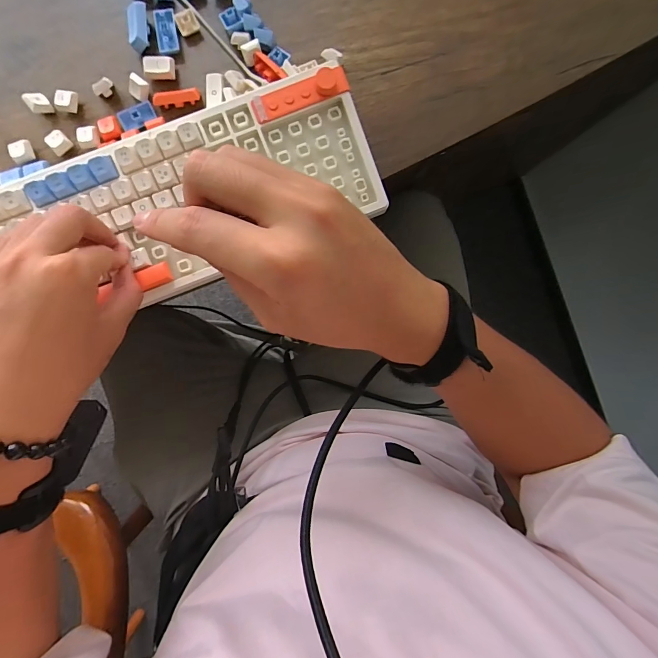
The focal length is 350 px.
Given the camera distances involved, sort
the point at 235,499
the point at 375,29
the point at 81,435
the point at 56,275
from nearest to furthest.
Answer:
the point at 56,275 < the point at 81,435 < the point at 375,29 < the point at 235,499

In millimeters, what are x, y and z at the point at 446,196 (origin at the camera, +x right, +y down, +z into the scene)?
(503, -567, 1522)

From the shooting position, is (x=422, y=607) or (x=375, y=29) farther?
(x=375, y=29)

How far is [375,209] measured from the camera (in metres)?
0.337

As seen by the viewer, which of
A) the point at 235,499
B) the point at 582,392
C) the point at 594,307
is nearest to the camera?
the point at 235,499

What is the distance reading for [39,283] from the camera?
0.213m

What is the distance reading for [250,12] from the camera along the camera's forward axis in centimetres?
32.8

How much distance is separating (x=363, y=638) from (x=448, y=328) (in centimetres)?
19.1

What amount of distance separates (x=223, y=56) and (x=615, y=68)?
915 millimetres

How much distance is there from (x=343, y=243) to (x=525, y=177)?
4.023 feet

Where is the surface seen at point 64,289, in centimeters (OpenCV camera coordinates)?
(-16.4, -2.4, 22.0)

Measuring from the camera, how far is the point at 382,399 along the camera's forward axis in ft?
1.602

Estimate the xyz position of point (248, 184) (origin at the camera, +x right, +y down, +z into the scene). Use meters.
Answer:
(-0.036, -0.064, 0.158)

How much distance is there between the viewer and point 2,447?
0.666 feet

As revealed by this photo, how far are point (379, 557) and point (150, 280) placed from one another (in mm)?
295

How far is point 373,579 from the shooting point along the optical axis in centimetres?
24.3

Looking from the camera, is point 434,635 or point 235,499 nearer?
point 434,635

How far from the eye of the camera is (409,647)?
196 millimetres

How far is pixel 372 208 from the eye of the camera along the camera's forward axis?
337 mm

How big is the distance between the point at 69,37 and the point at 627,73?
1.012 m

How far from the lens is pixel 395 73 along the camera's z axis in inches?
13.74

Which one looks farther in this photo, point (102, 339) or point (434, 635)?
point (102, 339)

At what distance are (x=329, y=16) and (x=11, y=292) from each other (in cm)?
36.4
